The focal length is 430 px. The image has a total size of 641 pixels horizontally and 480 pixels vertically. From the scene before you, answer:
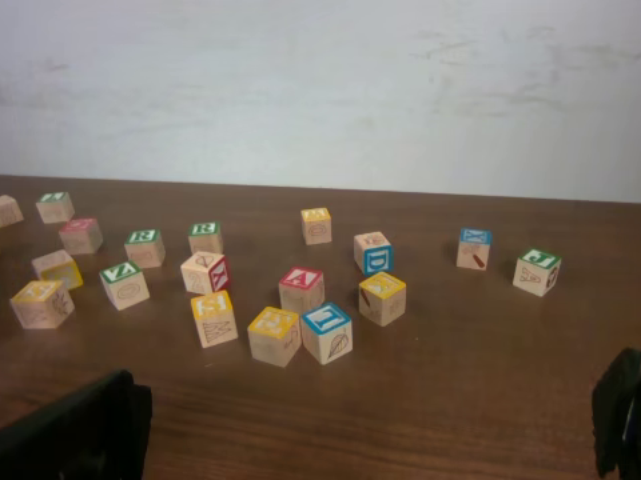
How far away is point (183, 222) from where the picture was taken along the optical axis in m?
0.579

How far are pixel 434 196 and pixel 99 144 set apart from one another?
0.526 metres

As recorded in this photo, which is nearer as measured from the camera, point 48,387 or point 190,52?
point 48,387

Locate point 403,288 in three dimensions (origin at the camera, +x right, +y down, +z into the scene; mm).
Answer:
(73, 42, 372)

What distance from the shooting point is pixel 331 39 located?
552mm

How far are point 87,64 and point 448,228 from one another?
559 mm

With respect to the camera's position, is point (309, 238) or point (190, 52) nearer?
point (309, 238)

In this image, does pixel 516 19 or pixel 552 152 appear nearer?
pixel 516 19

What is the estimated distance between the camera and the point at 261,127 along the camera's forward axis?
24.88 inches

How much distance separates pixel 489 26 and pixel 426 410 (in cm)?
45.0

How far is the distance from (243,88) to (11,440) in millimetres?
598

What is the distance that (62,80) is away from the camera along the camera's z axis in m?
0.663

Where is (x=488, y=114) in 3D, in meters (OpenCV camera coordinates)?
(0.220, -0.166, 0.554)

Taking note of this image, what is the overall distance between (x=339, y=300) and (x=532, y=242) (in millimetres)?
245

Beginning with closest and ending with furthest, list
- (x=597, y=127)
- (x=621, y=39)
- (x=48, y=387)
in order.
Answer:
(x=48, y=387), (x=621, y=39), (x=597, y=127)

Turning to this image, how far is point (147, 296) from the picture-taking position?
17.07 inches

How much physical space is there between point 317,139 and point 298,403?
40.7 centimetres

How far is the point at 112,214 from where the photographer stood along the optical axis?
0.615m

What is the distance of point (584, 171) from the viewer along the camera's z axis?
1.842ft

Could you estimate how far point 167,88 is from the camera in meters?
0.633

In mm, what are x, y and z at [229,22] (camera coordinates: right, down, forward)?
(-118, -285, 571)

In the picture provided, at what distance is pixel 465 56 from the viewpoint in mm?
527

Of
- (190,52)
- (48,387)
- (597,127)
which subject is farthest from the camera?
(190,52)
